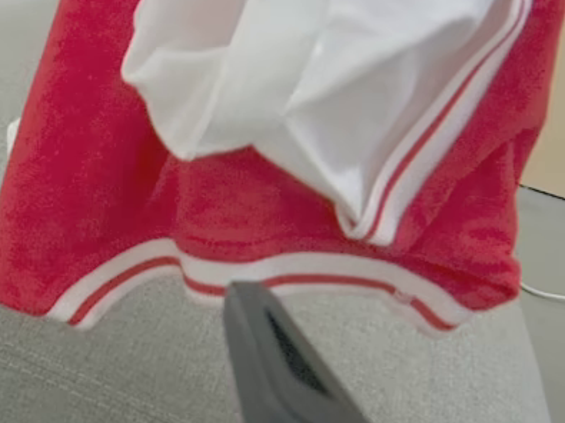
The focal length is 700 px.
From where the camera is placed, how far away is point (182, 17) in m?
0.181

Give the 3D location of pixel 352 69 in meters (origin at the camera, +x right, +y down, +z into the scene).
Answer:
(0.016, -0.034, 0.181)

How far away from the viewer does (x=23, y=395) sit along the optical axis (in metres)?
0.312

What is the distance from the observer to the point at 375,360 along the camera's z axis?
14.84 inches

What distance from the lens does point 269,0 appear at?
17.6 centimetres

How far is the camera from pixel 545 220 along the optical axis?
5.253 ft

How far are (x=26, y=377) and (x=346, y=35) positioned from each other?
0.226 m

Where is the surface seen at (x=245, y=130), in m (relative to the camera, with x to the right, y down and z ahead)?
(-0.010, -0.020, 0.183)

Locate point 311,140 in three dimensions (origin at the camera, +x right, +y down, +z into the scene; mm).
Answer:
(6, -18, 189)

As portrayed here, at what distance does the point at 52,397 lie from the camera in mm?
314

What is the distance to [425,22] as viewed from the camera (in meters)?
0.185

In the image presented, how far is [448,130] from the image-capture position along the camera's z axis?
0.672 ft

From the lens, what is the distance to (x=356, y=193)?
0.199 metres
